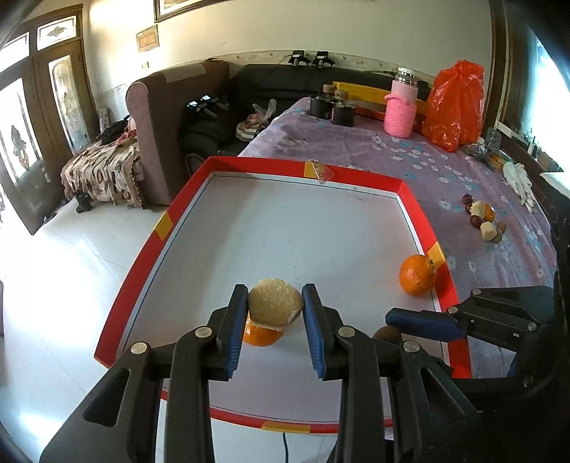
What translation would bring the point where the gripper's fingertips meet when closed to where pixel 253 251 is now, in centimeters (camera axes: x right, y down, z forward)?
(-1.8, -1.9, 6.5)

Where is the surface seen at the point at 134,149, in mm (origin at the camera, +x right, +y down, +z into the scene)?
(-1049, -636, 1324)

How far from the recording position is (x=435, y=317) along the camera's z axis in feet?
0.326

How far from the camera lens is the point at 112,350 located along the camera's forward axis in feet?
0.369

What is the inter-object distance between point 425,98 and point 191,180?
1.836 meters

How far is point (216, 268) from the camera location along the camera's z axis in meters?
0.181

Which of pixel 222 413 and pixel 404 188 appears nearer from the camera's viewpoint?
pixel 222 413

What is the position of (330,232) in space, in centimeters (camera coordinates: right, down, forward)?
(5.7, -0.1, 21.4)

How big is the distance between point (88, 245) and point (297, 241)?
5.764 ft

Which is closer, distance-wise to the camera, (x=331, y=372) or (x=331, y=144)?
(x=331, y=372)

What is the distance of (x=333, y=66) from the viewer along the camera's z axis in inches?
51.48

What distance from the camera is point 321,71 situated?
4.145ft

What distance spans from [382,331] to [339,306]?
1.69 inches

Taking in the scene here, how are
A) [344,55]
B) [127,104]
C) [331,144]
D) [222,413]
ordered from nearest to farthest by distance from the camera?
[222,413], [331,144], [127,104], [344,55]

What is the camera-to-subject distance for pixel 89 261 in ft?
3.680

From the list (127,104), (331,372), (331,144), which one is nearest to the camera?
(331,372)

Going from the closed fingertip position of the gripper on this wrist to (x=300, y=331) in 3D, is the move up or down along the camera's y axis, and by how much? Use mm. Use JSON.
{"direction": "down", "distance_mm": 33}

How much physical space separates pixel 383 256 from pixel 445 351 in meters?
0.110

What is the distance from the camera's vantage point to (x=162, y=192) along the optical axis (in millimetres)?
1352

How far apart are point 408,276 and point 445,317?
0.183 ft

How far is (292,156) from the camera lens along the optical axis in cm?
33.4

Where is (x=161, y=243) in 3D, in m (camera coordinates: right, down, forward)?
(-0.105, 0.009, 0.187)

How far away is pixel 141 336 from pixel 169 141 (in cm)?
133.7

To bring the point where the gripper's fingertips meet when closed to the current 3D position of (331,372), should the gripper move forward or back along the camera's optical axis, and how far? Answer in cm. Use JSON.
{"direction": "back", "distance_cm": 6.6}

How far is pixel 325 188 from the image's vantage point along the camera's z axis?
0.267 metres

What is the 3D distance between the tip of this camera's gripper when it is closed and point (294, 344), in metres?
0.043

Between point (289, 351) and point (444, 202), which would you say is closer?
point (289, 351)
